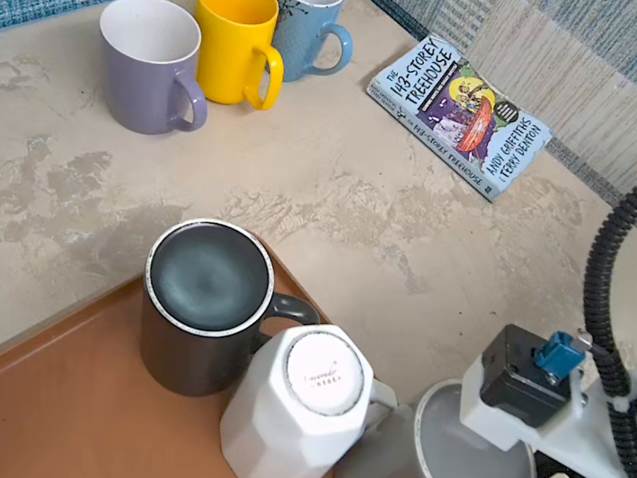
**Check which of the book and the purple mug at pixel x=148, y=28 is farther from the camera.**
The book

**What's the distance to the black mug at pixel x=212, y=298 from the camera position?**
0.305 meters

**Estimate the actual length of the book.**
0.195 meters

